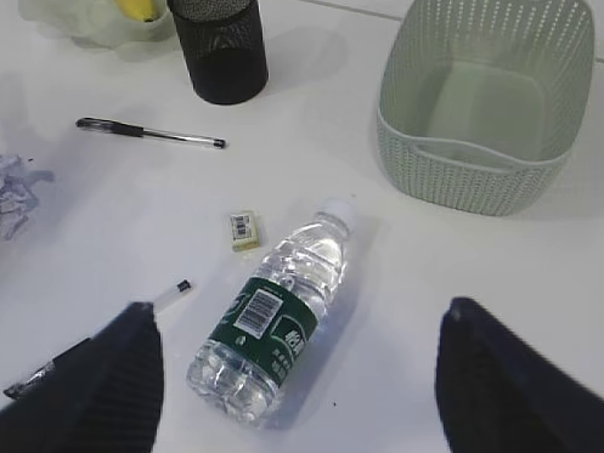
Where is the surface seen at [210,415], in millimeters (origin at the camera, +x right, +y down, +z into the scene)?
(-65, 134, 433)

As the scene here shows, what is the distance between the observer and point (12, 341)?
475mm

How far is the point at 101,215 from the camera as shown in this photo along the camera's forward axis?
1.754ft

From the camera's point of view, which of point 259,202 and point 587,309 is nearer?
point 587,309

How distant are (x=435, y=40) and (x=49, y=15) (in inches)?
16.70

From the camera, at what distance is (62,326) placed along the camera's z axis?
0.479 meters

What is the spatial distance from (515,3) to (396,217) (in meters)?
0.231

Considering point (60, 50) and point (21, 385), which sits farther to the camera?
point (60, 50)

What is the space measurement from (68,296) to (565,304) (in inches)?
15.38

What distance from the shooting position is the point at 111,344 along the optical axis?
98mm

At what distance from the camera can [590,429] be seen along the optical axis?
7.5cm

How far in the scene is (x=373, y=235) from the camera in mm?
503

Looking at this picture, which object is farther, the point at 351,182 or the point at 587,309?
the point at 351,182

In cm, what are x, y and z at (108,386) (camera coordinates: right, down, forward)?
(-2.9, 2.4, 9.1)

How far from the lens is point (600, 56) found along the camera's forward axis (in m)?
0.594

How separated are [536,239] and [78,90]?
18.71 inches

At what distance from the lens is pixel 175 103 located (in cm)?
60.5
